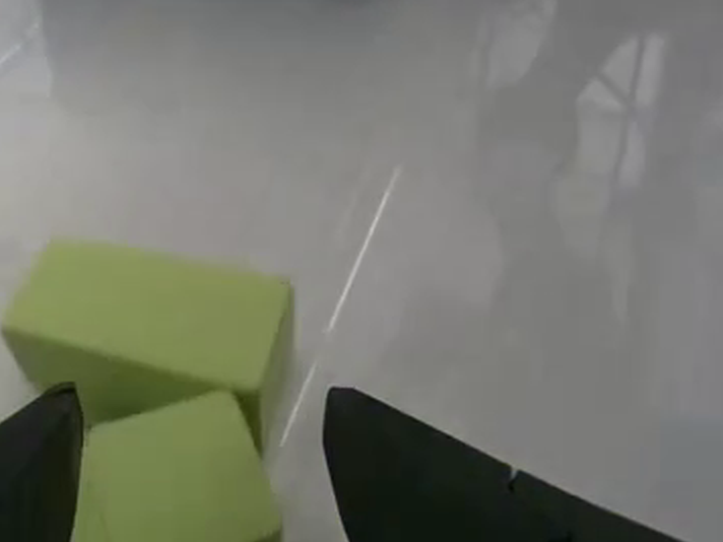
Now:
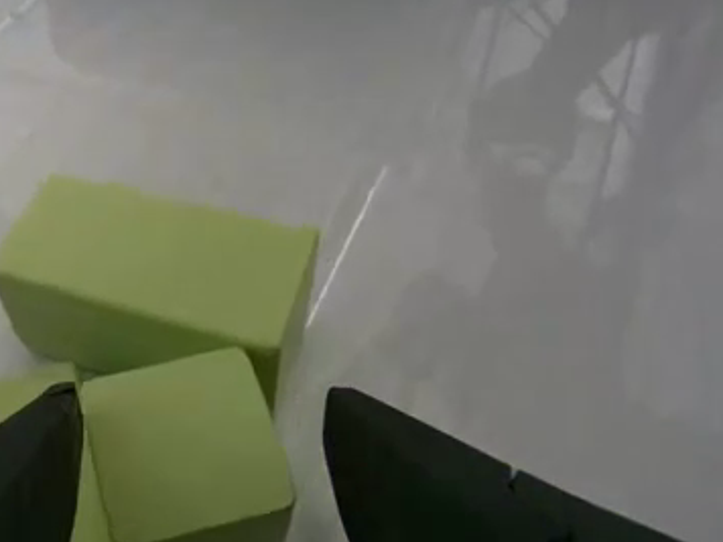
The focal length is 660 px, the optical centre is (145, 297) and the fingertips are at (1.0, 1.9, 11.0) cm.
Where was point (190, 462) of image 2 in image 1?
[185, 497]
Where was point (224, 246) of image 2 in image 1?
[210, 298]
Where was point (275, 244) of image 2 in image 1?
[253, 296]
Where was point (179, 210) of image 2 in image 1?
[169, 265]
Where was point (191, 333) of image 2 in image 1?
[184, 380]
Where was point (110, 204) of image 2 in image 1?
[107, 261]
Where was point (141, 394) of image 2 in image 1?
[140, 438]
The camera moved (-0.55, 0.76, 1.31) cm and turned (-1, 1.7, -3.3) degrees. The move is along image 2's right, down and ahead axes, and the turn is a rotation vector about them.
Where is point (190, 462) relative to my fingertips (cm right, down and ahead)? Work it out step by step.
In image 1: (185, 497)
Lens distortion: small
With the camera's turn undone = (185, 497) rotated by (1, -1.7, 3.3) degrees = (154, 486)
Disparity in x = 154 - 190 = -36 px
Pixels from centre = 154 - 145 = 9 px
Depth = (focal length × move right - pixels from centre × move ahead) / disparity = (660 × (-0.55) - 9 × 1.31) / (-36) = (-363 - 11.79) / (-36) = -374.79 / (-36) = 10.4 cm
Right of the camera = (x - centre x) × depth / focal length = (190 - 145) × 10.4 / 660 = 0.7 cm
Down from the camera = (y - centre y) × depth / focal length = (462 - 297) × 10.4 / 660 = 2.6 cm
Offset = (right, down, depth) - fingertips = (0.7, 2.6, 10.4) - (1.0, 1.9, 11.0) = (-0.3, 0.7, -0.6) cm
If I closed now, would that point be between the fingertips? yes
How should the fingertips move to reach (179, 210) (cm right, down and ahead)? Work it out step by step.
In image 1: (169, 265)
Lens distortion: small
With the camera's turn undone = (169, 265) rotated by (1, -1.7, 3.3) degrees = (152, 254)
Disparity in y = 254 - 210 = 44 px
Pixels from centre = 254 - 297 = -43 px
Depth = (focal length × move down - pixels from centre × move ahead) / disparity = (660 × 0.76 - (-43) × 1.31) / 44 = (501.6 - (-56.33)) / 44 = 557.93 / 44 = 12.7 cm
Right of the camera = (x - centre x) × depth / focal length = (179 - 145) × 12.7 / 660 = 0.7 cm
Down from the camera = (y - centre y) × depth / focal length = (210 - 297) × 12.7 / 660 = -1.7 cm
Offset = (right, down, depth) - fingertips = (0.7, -1.7, 12.7) - (1.0, 1.9, 11.0) = (-0.3, -3.6, 1.7) cm
If I closed now, would that point be between the fingertips? no
